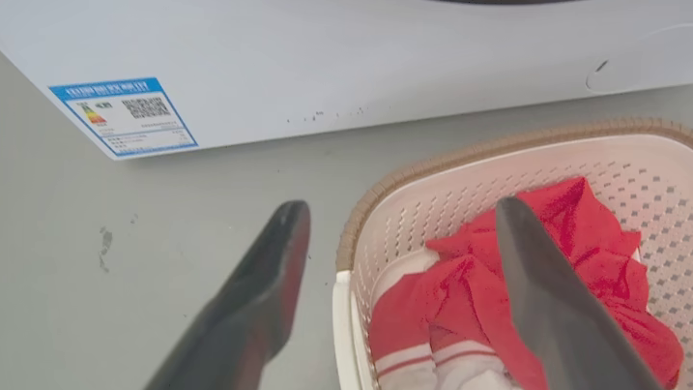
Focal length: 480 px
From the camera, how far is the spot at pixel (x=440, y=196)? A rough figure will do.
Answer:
about 35 centimetres
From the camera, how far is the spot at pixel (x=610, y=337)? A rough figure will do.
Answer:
about 6 centimetres
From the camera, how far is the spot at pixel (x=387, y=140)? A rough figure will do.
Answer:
about 48 centimetres
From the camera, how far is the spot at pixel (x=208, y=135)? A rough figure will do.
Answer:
about 43 centimetres
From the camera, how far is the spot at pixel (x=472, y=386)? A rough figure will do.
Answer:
about 34 centimetres
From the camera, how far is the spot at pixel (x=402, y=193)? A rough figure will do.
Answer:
about 32 centimetres
